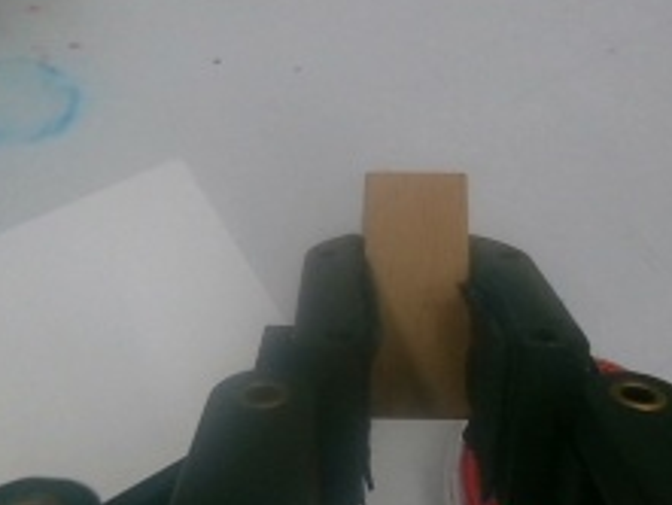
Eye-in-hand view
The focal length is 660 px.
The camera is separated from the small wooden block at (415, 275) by 96 millimeters.
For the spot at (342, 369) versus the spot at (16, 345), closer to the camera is the spot at (342, 369).
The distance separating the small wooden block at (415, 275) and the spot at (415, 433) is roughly 121 millimeters.
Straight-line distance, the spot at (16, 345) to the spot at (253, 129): 115 millimeters.
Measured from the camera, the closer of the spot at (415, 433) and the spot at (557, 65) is the spot at (415, 433).
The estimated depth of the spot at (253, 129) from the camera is 261 millimeters.
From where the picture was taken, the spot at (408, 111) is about 270 millimeters away.
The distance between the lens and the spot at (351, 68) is 280 millimeters.
